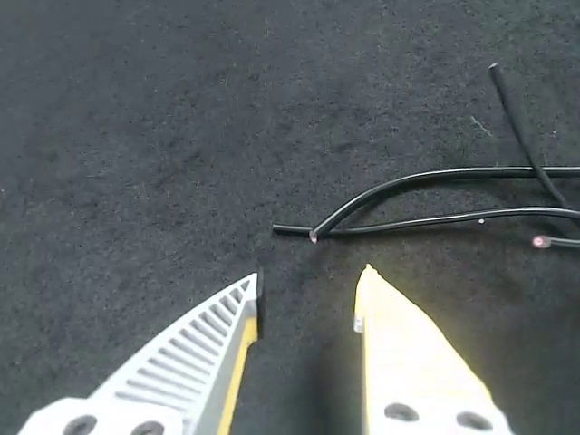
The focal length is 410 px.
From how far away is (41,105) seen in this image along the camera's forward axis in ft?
0.658

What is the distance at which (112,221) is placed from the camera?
18.0 centimetres

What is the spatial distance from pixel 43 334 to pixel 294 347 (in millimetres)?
100

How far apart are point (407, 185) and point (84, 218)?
142 millimetres

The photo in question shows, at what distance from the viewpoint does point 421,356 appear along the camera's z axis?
9.0 centimetres

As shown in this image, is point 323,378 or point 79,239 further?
point 79,239

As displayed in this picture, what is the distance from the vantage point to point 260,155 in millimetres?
189

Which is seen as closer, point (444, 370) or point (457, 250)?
point (444, 370)

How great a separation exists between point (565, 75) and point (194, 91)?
181 mm

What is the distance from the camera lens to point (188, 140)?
7.58 inches

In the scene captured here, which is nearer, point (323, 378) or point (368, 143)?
point (323, 378)

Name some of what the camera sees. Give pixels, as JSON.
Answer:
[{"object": "cords", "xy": [435, 194]}]

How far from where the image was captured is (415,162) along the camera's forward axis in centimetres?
18.6

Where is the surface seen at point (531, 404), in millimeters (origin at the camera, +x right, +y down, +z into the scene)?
(93, 71, 152)

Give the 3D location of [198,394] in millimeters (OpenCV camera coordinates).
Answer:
(-16, 36, 81)

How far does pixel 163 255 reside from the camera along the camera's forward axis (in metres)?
0.174

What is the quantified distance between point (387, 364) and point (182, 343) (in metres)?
0.046

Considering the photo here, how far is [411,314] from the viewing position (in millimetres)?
107
